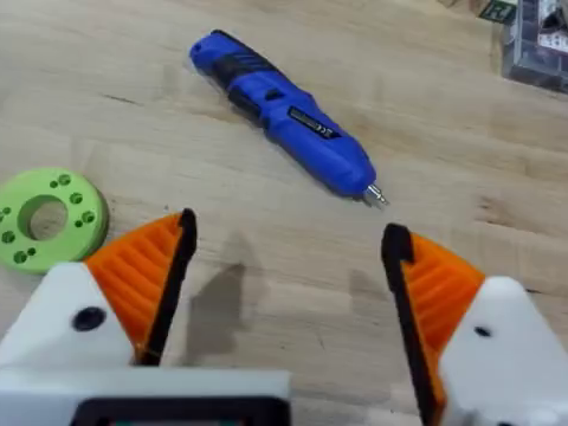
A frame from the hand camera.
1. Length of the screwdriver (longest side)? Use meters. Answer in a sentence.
At full length, the screwdriver measures close to 0.224 m.
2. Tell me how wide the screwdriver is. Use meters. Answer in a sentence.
The physical width of the screwdriver comes out to 0.051 m.
